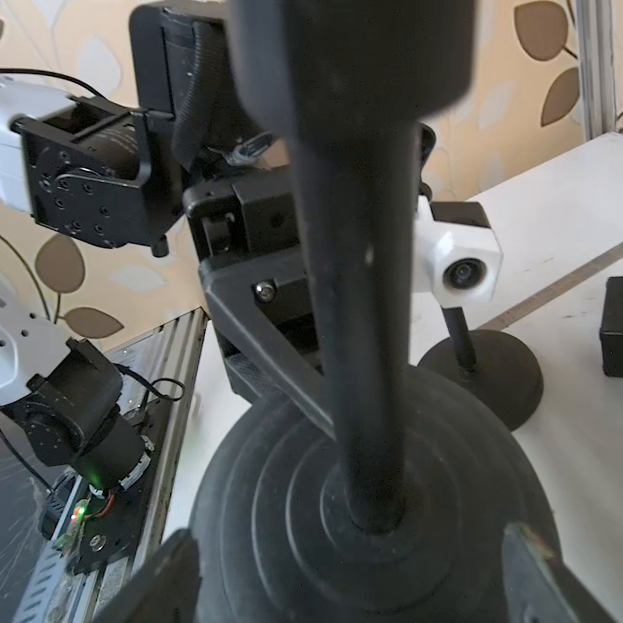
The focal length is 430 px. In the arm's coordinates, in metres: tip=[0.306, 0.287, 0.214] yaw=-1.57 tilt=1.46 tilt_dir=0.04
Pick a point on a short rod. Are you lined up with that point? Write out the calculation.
Short rod: pixel (489, 365)
Where the gripper would land, going straight down: (369, 590)
Offset right in the picture ≈ 0.065 m
Offset up in the picture ≈ 0.242 m
Picture right, in the arm's axes = (cos(yaw), sin(yaw)) = (cos(-1.57), sin(-1.57)) = (0.001, -1.000)
Picture up, in the arm's axes = (-sin(yaw), cos(yaw)) = (1.000, 0.001)
Move = offset right × picture right + offset up × picture up = 0.065 × (0.001, -1.000) + 0.242 × (1.000, 0.001) = (0.242, -0.065) m
Goal = tip + move = (0.306, 0.287) + (0.242, -0.065) = (0.548, 0.222) m
Length of the move = √(0.242² + (-0.065)²) = 0.251 m
Lined up (within 0.02 m)? 0.251 ≥ 0.02, so no
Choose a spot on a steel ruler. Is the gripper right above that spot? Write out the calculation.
Steel ruler: pixel (574, 280)
Where the gripper would land, going straight down: (369, 590)
Offset right in the picture ≈ 0.176 m
Offset up in the picture ≈ 0.335 m
Picture right, in the arm's axes = (cos(yaw), sin(yaw)) = (cos(-1.57), sin(-1.57)) = (0.001, -1.000)
Picture up, in the arm's axes = (-sin(yaw), cos(yaw)) = (1.000, 0.001)
Move = offset right × picture right + offset up × picture up = 0.176 × (0.001, -1.000) + 0.335 × (1.000, 0.001) = (0.335, -0.176) m
Goal = tip + move = (0.306, 0.287) + (0.335, -0.176) = (0.641, 0.111) m
Length of the move = √(0.335² + (-0.176)²) = 0.378 m
Lined up (within 0.02 m)? 0.378 ≥ 0.02, so no
